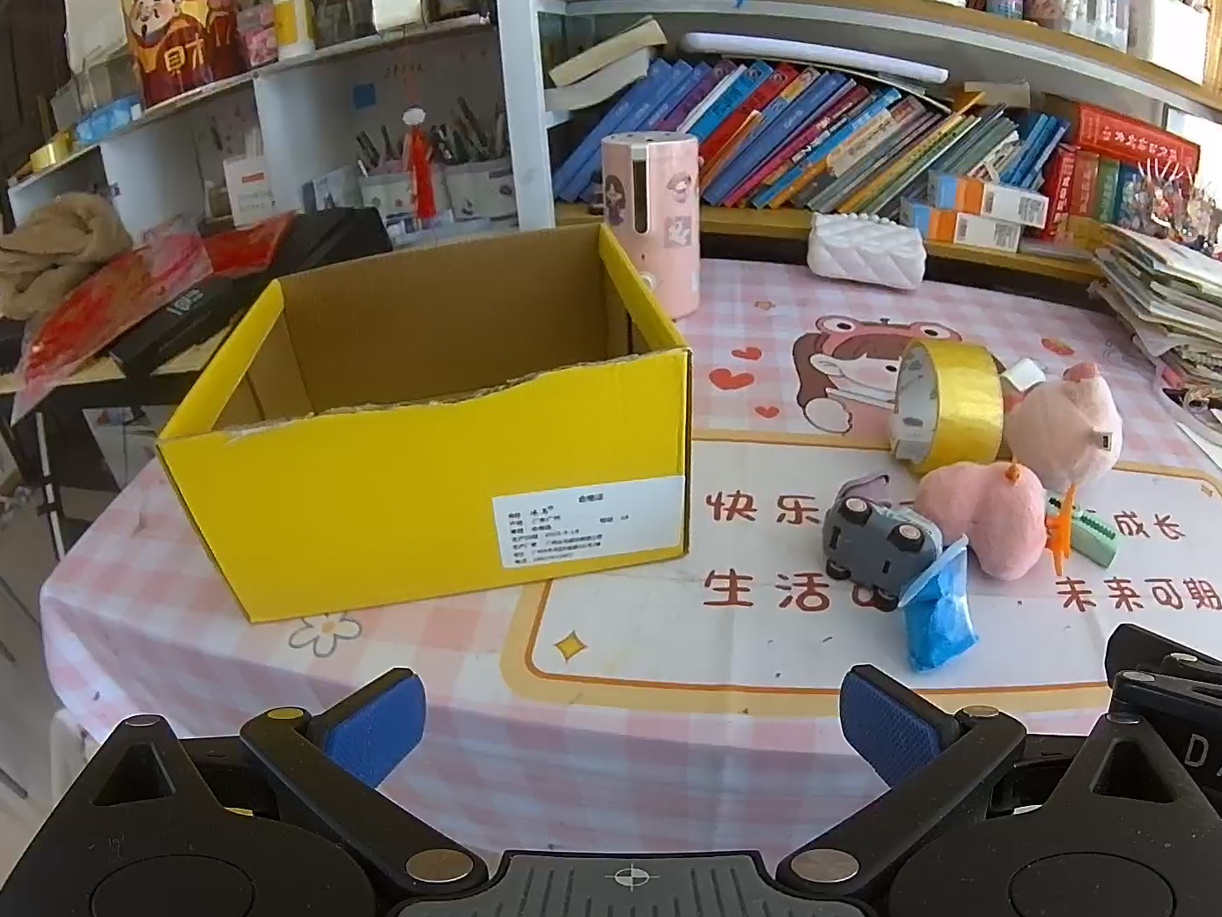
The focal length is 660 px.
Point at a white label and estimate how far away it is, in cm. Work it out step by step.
Location: (589, 518)
Endpoints: (496, 534), (681, 511)
Size in pixels = sqrt((681 - 496)^2 + (534 - 511)^2) = 186 px
True size ≈ 8.9 cm
Depth = focal length * true size / size in pixels = 660 * 8.9 / 186 = 31.6 cm
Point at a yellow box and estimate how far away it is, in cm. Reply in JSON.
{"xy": [422, 487], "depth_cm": 27.5}
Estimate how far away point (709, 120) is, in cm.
67.2
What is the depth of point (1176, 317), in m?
0.45
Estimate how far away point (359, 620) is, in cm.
30.7
